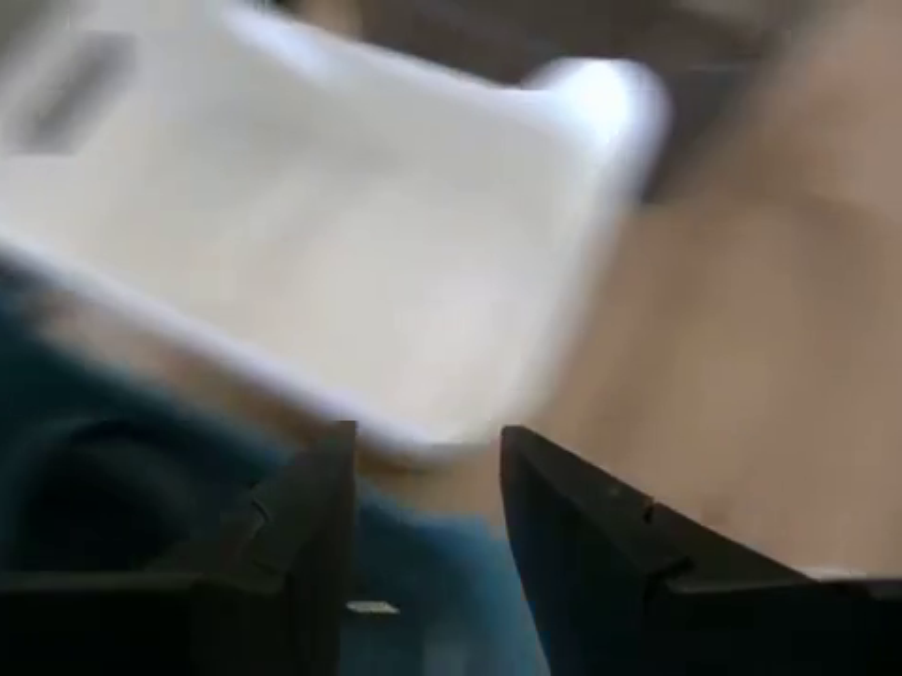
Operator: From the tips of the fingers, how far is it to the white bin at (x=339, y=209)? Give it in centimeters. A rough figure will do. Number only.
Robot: 18
